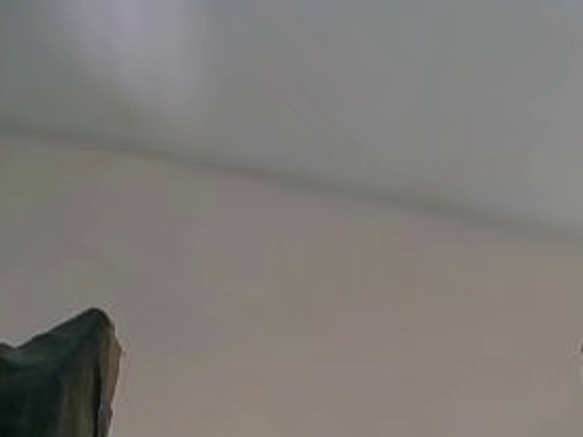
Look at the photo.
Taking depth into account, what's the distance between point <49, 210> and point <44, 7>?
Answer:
26 centimetres
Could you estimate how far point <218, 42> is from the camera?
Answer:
96 centimetres
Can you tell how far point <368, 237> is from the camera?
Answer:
88 centimetres
